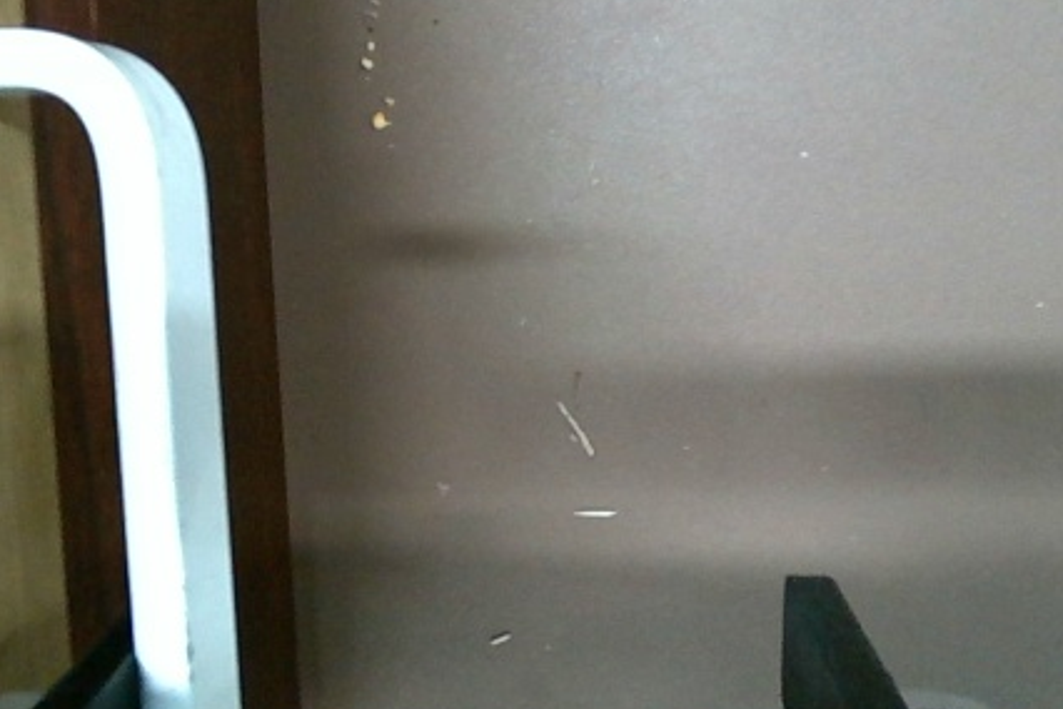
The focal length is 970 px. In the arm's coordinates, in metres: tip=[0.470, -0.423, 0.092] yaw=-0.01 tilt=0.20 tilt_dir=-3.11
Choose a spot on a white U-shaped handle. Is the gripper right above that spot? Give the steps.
White U-shaped handle: at (155, 420)
Where the gripper would land: (597, 426)
Error right in the picture ≈ -0.029 m
Error up in the picture ≈ 0.045 m
Picture right, in the arm's axes = (cos(yaw), sin(yaw)) = (cos(-0.01), sin(-0.01)) = (1.000, -0.010)
Picture up, in the arm's axes = (-sin(yaw), cos(yaw)) = (0.010, 1.000)
Move = error right * picture right + error up * picture up = -0.029 * (1.000, -0.010) + 0.045 * (0.010, 1.000) = (-0.029, 0.045) m
Goal = tip + move = (0.470, -0.423) + (-0.029, 0.045) = (0.441, -0.378) m
Length of the move = sqrt((-0.029)^2 + 0.045^2) = 0.054 m
Lined up (within 0.02 m)? 0.054 >= 0.02, so no
